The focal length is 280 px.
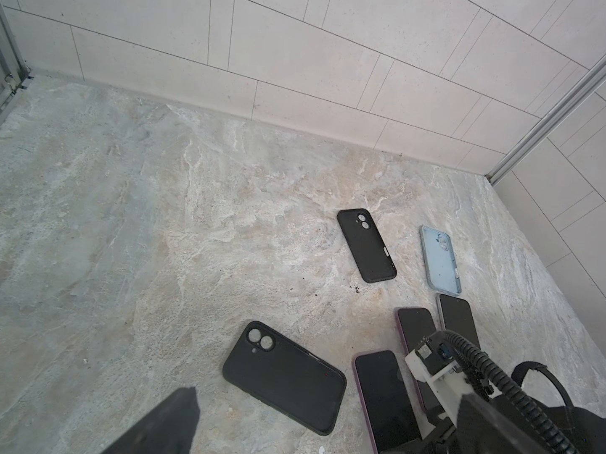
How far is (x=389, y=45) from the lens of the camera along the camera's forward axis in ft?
1.952

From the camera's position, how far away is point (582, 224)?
669 mm

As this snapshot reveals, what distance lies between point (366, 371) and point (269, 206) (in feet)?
0.976

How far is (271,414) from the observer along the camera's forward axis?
0.323 m

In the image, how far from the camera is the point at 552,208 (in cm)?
73.8

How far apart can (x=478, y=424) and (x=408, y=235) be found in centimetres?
54.4

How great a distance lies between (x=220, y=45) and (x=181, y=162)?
8.97 inches

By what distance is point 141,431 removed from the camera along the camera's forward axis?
0.073 metres

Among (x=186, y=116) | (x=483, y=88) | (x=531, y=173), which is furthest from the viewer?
(x=531, y=173)

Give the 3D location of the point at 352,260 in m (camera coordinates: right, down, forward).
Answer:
(0.089, 0.057, 0.496)

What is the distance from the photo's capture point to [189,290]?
382mm

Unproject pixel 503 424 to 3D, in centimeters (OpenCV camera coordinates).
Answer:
(5.2, 4.8, 6.6)

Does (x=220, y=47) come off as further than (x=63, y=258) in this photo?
Yes

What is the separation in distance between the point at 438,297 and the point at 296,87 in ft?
1.659

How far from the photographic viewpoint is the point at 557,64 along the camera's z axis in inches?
25.63

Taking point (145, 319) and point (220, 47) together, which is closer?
point (145, 319)

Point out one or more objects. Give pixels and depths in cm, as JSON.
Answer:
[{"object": "phone", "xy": [379, 392], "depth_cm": 36.6}]

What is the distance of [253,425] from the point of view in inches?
12.29
